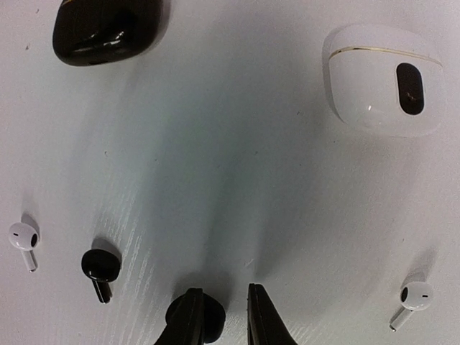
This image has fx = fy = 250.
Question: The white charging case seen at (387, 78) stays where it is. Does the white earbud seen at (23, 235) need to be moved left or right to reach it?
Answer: right

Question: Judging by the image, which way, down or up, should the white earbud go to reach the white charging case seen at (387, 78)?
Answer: up

